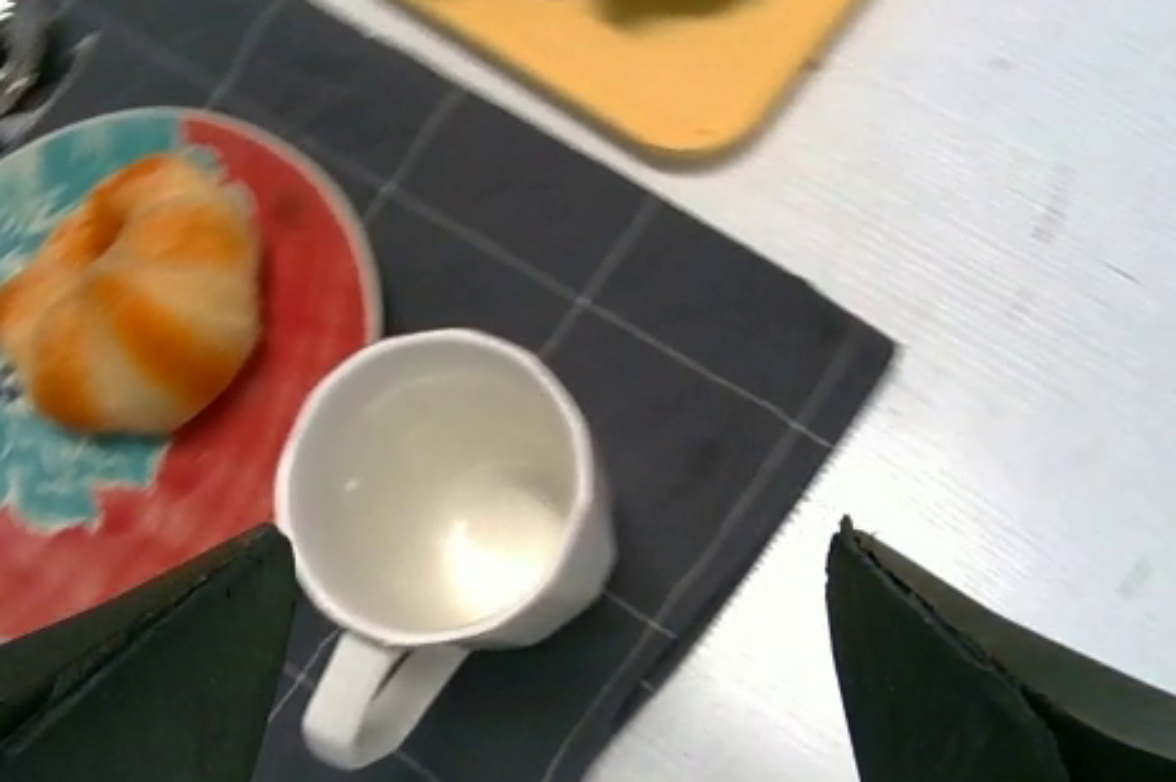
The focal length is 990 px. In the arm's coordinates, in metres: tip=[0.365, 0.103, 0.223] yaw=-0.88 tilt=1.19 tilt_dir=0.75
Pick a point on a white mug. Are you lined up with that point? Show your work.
White mug: at (440, 488)
Going straight down, the gripper lands at: (654, 658)
Error right in the picture ~ -0.070 m
Error up in the picture ~ 0.052 m
Picture right, in the arm's axes = (cos(yaw), sin(yaw)) = (cos(-0.88), sin(-0.88)) = (0.637, -0.771)
Picture up, in the arm's axes = (-sin(yaw), cos(yaw)) = (0.771, 0.637)
Move = error right * picture right + error up * picture up = -0.070 * (0.637, -0.771) + 0.052 * (0.771, 0.637) = (-0.004, 0.087) m
New position = tip + move = (0.365, 0.103) + (-0.004, 0.087) = (0.361, 0.190) m
Distance to move = sqrt((-0.004)**2 + 0.087**2) = 0.087 m
Lined up (within 0.02 m)? 0.087 >= 0.02, so no
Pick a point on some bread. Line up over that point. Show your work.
Bread: at (127, 326)
Going straight down, the gripper lands at: (654, 658)
Error right in the picture ~ -0.179 m
Error up in the picture ~ 0.107 m
Picture right, in the arm's axes = (cos(yaw), sin(yaw)) = (cos(-0.88), sin(-0.88)) = (0.637, -0.771)
Picture up, in the arm's axes = (-sin(yaw), cos(yaw)) = (0.771, 0.637)
Move = error right * picture right + error up * picture up = -0.179 * (0.637, -0.771) + 0.107 * (0.771, 0.637) = (-0.032, 0.206) m
New position = tip + move = (0.365, 0.103) + (-0.032, 0.206) = (0.333, 0.309) m
Distance to move = sqrt((-0.032)**2 + 0.206**2) = 0.208 m
Already lined up (within 0.02 m)? 0.208 >= 0.02, so no
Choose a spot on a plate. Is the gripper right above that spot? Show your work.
Plate: at (8, 525)
Going straight down, the gripper lands at: (654, 658)
Error right in the picture ~ -0.248 m
Error up in the picture ~ 0.048 m
Picture right, in the arm's axes = (cos(yaw), sin(yaw)) = (cos(-0.88), sin(-0.88)) = (0.637, -0.771)
Picture up, in the arm's axes = (-sin(yaw), cos(yaw)) = (0.771, 0.637)
Move = error right * picture right + error up * picture up = -0.248 * (0.637, -0.771) + 0.048 * (0.771, 0.637) = (-0.121, 0.222) m
New position = tip + move = (0.365, 0.103) + (-0.121, 0.222) = (0.244, 0.325) m
Distance to move = sqrt((-0.121)**2 + 0.222**2) = 0.253 m
Lined up (within 0.02 m)? 0.253 >= 0.02, so no
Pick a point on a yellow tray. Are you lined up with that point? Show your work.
Yellow tray: at (677, 66)
Going straight down, the gripper lands at: (654, 658)
Error right in the picture ~ 0.010 m
Error up in the picture ~ 0.236 m
Picture right, in the arm's axes = (cos(yaw), sin(yaw)) = (cos(-0.88), sin(-0.88)) = (0.637, -0.771)
Picture up, in the arm's axes = (-sin(yaw), cos(yaw)) = (0.771, 0.637)
Move = error right * picture right + error up * picture up = 0.010 * (0.637, -0.771) + 0.236 * (0.771, 0.637) = (0.188, 0.143) m
New position = tip + move = (0.365, 0.103) + (0.188, 0.143) = (0.553, 0.246) m
Distance to move = sqrt(0.188**2 + 0.143**2) = 0.236 m
Lined up (within 0.02 m)? 0.236 >= 0.02, so no
